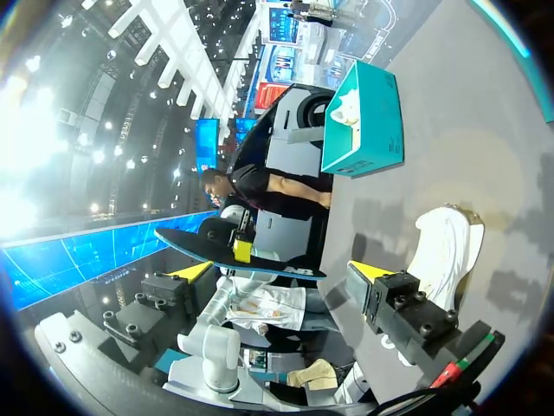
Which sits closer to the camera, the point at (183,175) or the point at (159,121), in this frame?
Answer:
The point at (159,121).
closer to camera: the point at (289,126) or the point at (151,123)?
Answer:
The point at (289,126).
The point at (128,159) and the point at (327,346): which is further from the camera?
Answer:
The point at (128,159).
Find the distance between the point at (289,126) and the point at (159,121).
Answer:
~4.30 m.
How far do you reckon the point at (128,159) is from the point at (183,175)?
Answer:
~2.40 m.
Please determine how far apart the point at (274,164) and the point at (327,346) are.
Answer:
~3.05 m.
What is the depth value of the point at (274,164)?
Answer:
~2.65 m.
